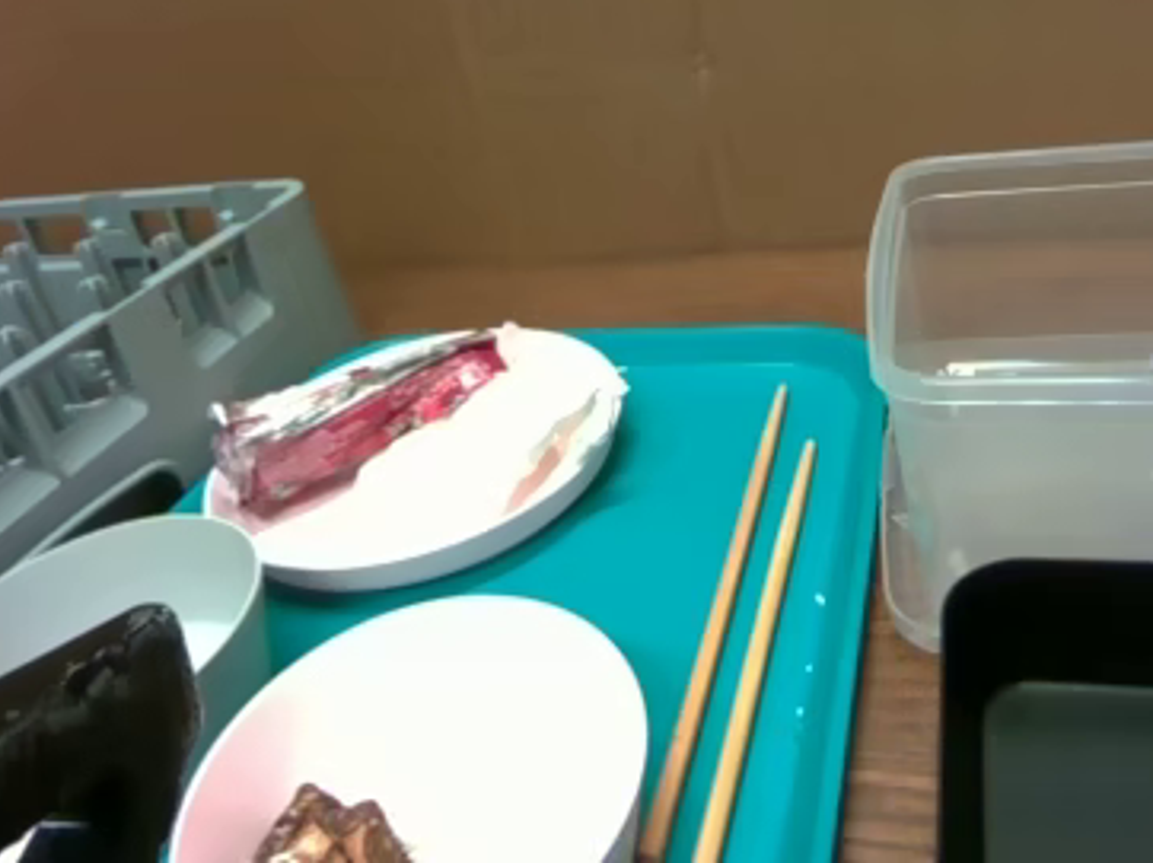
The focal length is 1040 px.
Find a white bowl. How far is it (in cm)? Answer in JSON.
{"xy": [460, 714], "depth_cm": 31.9}
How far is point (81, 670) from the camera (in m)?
0.079
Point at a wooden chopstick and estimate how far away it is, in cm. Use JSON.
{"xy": [801, 485], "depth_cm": 41.1}
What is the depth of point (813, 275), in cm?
60.3
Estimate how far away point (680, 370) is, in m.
0.517
